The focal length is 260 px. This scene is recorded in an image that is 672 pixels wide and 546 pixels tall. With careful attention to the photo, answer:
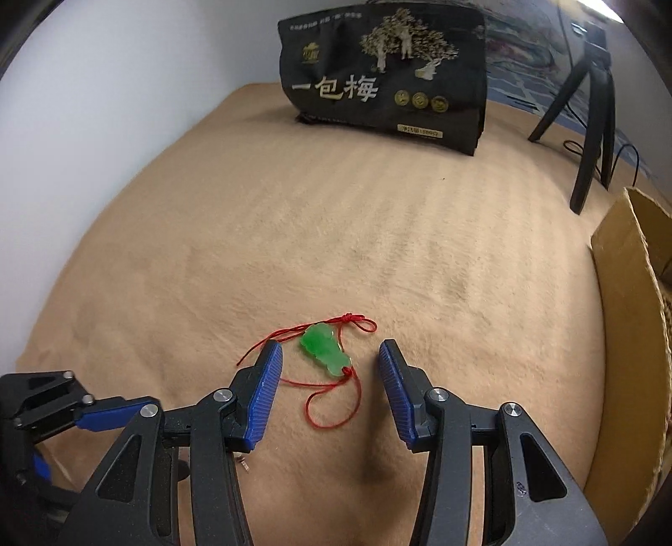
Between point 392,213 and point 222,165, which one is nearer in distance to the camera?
point 392,213

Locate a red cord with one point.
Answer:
(332, 414)

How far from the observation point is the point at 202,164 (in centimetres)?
27.6

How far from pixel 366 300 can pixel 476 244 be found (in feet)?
0.270

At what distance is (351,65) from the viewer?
201 mm

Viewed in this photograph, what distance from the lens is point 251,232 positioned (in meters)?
0.187

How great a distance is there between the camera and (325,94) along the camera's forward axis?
0.238 metres

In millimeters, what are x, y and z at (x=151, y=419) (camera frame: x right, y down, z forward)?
(-56, 44, 57)

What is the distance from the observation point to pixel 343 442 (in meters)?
0.102

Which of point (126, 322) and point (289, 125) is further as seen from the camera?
point (289, 125)

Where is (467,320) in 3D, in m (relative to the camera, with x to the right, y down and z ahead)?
(0.073, 0.022, 0.123)

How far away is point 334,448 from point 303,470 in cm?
1.9

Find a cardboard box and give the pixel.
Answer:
(630, 319)

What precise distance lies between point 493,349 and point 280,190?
196 mm

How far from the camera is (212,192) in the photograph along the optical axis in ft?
0.760

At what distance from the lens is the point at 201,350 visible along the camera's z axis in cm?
14.1

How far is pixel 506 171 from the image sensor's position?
0.606 ft

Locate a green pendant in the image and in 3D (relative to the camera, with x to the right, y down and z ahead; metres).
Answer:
(326,351), at (-0.002, 0.036, 0.126)

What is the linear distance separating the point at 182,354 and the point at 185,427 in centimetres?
9.5

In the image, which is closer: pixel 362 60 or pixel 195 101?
pixel 362 60
